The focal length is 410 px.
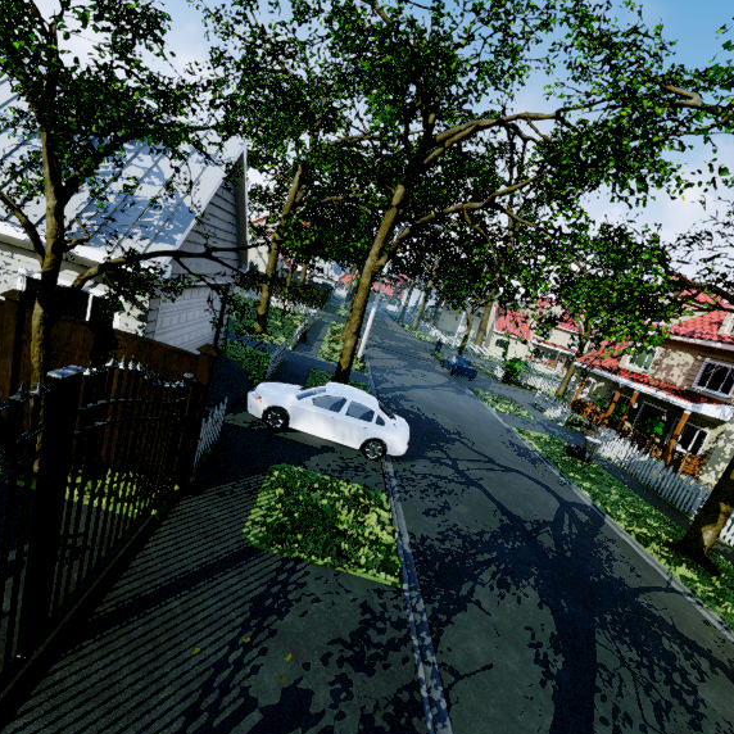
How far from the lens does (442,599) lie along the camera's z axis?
21.7 feet

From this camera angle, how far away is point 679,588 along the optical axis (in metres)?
9.36

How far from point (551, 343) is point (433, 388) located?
4009 cm

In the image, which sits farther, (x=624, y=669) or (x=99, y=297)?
(x=99, y=297)

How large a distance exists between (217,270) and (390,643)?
33.7ft

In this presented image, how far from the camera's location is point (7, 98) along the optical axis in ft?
30.0

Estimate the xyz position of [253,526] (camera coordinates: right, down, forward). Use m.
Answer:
(-1.91, 2.70, 6.78)

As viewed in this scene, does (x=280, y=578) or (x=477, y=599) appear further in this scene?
(x=477, y=599)

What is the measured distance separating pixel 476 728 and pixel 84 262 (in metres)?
9.86

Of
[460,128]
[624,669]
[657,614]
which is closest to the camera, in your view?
[624,669]

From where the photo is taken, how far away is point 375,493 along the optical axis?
30.8ft

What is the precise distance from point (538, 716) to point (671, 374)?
2145 centimetres

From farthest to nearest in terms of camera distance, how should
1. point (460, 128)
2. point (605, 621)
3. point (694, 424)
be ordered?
point (694, 424)
point (460, 128)
point (605, 621)

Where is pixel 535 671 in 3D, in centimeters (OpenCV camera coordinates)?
(240, 436, 571)

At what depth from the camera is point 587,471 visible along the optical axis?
1583 centimetres

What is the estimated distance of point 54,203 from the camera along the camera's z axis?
219 inches

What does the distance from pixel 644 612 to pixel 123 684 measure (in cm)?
901

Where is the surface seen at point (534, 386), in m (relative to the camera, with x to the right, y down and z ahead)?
(14.09, 1.77, 34.68)

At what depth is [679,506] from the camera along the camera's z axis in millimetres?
14990

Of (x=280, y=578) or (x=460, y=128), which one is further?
(x=460, y=128)

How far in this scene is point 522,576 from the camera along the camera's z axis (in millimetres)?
7894

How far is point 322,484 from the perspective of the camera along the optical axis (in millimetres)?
8580

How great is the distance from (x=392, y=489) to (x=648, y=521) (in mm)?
8634
